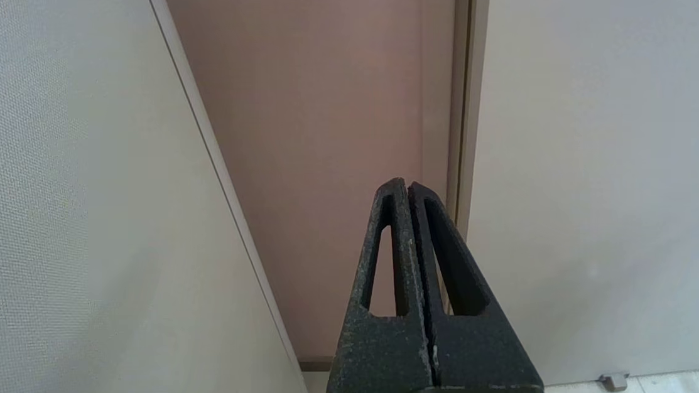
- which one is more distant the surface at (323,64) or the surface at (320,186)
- The surface at (320,186)
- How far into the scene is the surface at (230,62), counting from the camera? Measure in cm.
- ~60.1 cm
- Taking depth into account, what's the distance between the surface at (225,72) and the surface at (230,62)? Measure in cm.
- ~1.9 cm
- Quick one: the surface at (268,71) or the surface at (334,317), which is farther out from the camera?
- The surface at (334,317)
